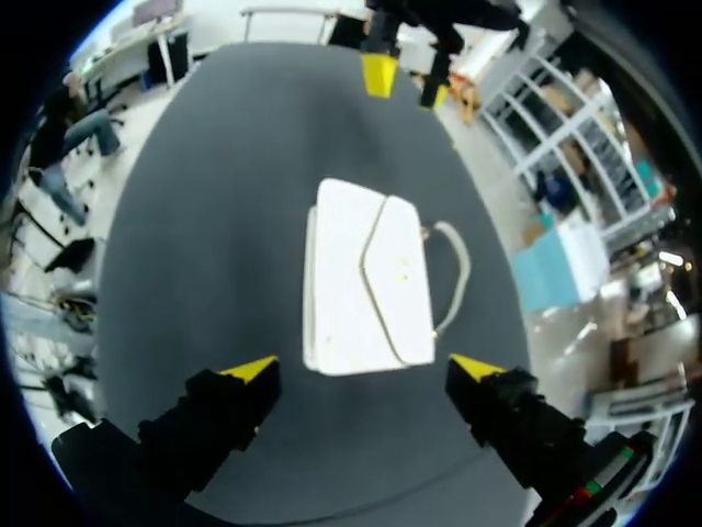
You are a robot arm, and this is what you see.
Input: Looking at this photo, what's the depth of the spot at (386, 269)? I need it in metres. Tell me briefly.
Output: Roughly 0.236 m from the viewpoint.
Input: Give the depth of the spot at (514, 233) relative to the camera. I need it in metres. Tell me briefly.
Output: Somewhere near 1.836 m.
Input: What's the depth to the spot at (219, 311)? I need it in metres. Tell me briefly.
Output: About 0.218 m.
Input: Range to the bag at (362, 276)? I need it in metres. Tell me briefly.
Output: About 0.226 m from the camera.
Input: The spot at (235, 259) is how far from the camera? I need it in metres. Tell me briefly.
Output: Around 0.241 m.
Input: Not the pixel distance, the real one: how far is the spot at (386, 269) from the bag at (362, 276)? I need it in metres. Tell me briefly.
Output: I get 0.027 m.
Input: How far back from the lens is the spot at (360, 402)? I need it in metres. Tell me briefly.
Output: Roughly 0.238 m from the viewpoint.
